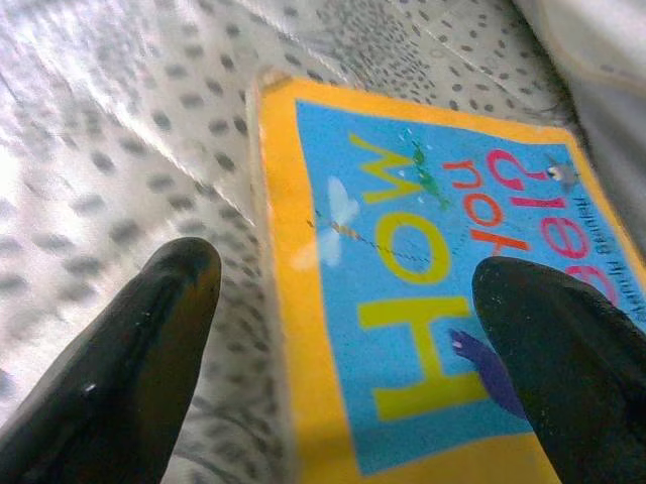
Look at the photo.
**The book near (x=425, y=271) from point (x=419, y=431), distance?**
5.0 cm.

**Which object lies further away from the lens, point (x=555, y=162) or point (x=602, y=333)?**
Point (x=555, y=162).

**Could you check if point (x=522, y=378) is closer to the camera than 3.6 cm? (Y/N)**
N.

